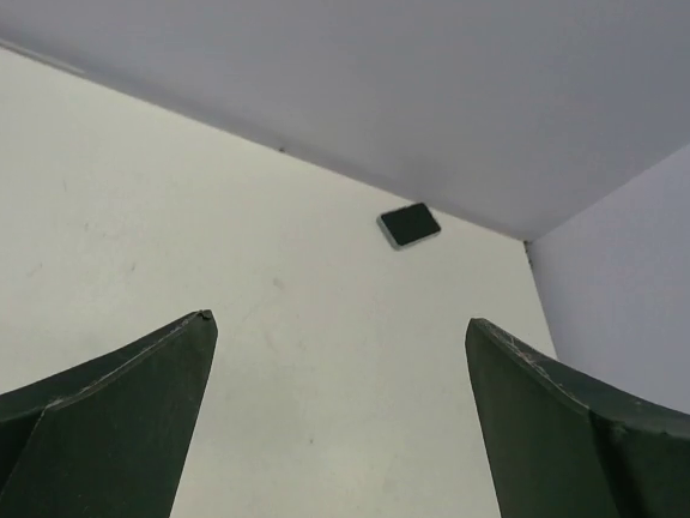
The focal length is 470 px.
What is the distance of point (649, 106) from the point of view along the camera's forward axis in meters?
0.785

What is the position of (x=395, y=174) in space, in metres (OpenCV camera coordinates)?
(0.099, -0.163, 0.916)

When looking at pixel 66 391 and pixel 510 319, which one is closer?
pixel 66 391

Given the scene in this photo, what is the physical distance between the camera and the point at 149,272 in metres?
0.590

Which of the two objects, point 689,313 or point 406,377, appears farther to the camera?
point 689,313

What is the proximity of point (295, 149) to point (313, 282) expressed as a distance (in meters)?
0.270

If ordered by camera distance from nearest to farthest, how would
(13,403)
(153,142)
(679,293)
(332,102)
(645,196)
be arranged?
(13,403) → (153,142) → (332,102) → (679,293) → (645,196)

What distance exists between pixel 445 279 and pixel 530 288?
257 mm

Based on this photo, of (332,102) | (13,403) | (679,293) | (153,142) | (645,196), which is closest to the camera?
(13,403)

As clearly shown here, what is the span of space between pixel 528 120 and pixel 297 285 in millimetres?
487

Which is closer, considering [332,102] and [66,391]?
[66,391]

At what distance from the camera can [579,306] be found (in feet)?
3.241

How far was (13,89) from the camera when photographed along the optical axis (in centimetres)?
62.4

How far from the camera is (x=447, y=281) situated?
0.881m

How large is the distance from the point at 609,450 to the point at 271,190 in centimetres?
73.5

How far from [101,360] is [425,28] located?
0.673 meters

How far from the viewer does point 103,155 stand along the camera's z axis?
2.109 ft

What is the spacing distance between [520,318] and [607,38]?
51.3 cm

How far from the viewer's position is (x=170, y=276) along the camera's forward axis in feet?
1.974

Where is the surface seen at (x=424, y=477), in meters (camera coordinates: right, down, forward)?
(0.111, 0.304, 0.642)

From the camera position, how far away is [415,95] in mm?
757

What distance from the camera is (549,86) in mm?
748

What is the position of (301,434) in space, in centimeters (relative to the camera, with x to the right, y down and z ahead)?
(-5.4, 21.9, 58.3)
